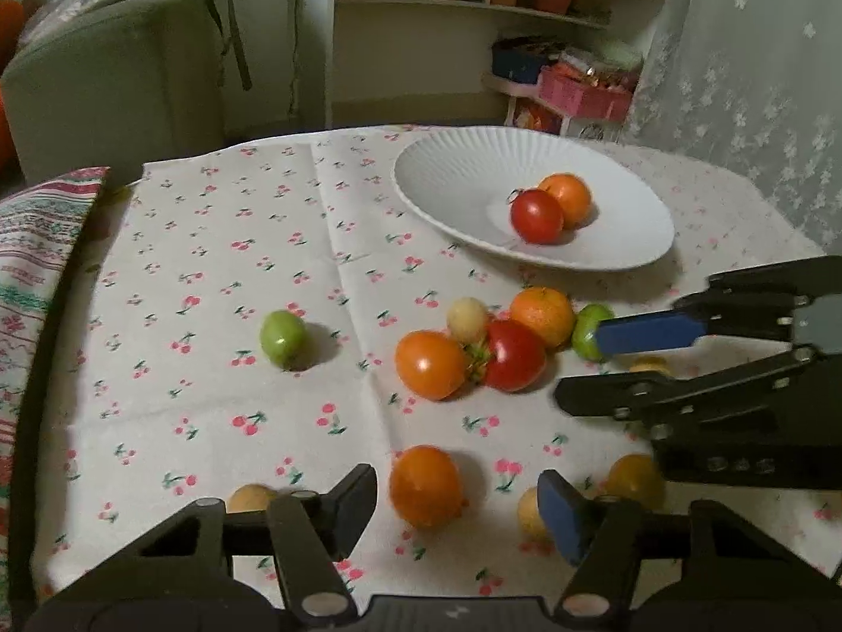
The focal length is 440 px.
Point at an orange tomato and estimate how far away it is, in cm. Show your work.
Position in the image: (426, 486)
Edge pixels: (412, 447), (439, 528)
Apparent size = √((439 - 412)² + (528 - 447)²) = 85 px
Real size ≈ 3.5 cm
Depth = focal length × real size / apparent size = 440 × 3.5 / 85 = 18.1 cm
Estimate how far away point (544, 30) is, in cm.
114.7
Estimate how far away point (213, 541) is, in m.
0.073
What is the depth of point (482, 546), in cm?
17.7
